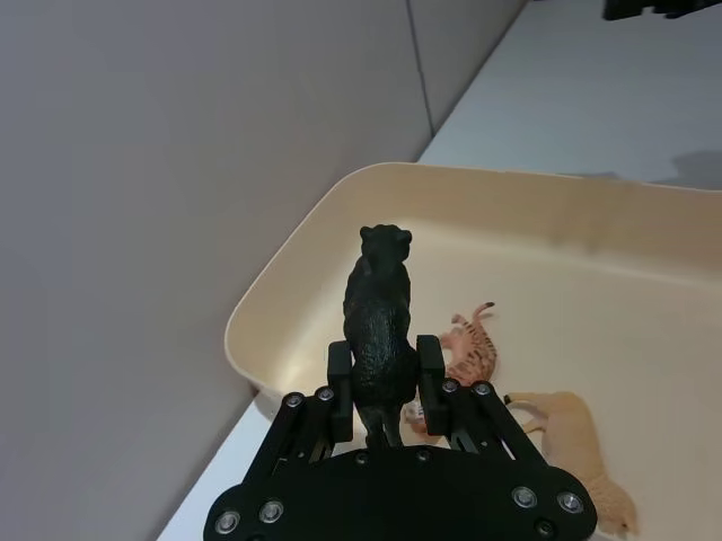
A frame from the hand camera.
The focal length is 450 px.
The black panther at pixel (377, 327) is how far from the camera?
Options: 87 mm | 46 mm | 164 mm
164 mm
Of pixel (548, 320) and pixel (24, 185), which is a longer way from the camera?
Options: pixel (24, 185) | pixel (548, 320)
pixel (548, 320)
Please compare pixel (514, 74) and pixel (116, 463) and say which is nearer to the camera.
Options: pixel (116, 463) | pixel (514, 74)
pixel (116, 463)
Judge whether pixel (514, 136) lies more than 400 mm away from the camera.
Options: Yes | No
Yes
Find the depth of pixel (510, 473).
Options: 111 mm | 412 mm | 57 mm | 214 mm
111 mm
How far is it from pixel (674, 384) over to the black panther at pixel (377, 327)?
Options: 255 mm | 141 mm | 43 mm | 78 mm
255 mm
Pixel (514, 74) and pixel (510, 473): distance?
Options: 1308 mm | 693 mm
693 mm
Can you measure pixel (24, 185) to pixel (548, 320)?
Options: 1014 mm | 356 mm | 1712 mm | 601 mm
356 mm
